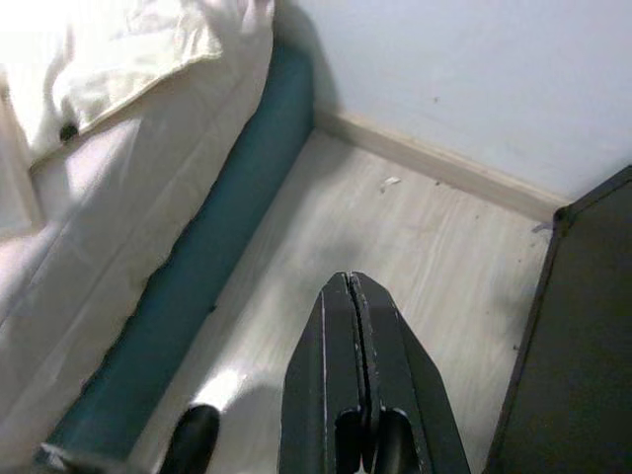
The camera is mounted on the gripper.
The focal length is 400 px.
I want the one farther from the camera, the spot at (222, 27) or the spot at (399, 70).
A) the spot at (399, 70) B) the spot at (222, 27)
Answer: A
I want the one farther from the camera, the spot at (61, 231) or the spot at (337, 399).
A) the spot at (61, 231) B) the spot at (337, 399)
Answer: A
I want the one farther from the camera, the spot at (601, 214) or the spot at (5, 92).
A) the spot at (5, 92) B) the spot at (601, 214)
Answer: B
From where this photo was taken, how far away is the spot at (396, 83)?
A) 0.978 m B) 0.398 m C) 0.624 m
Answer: C
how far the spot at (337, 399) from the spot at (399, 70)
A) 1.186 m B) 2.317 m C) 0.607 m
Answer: C
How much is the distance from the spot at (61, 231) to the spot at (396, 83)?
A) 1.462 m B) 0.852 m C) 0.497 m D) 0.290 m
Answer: C
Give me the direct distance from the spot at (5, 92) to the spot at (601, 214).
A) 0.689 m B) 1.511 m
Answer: A
